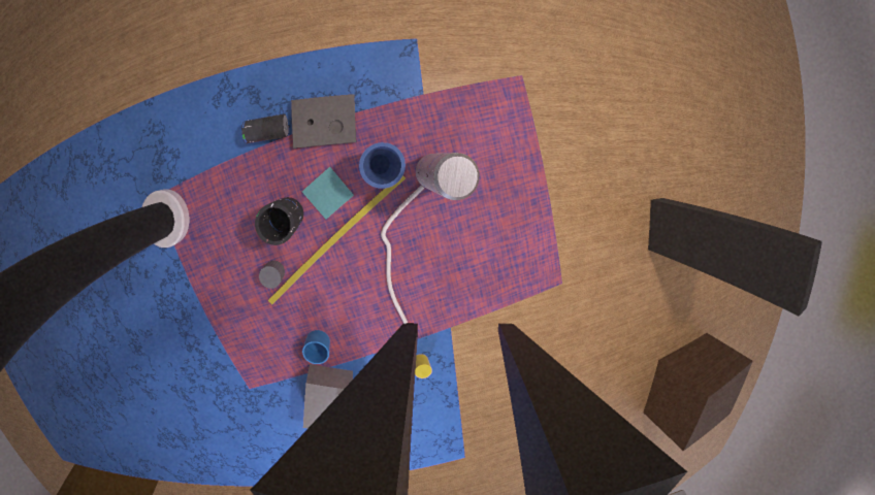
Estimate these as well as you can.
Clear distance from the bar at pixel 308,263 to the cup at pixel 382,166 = 0.011 meters
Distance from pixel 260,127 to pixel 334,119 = 0.104 meters
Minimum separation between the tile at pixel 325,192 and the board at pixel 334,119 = 0.032 meters
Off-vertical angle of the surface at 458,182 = 90°
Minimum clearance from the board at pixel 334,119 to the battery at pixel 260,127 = 0.006 meters
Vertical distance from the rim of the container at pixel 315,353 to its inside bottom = 0.035 meters
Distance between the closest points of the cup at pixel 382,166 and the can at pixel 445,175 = 0.024 meters
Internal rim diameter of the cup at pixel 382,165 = 0.047 meters
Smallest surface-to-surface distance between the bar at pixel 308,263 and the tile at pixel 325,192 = 0.023 meters
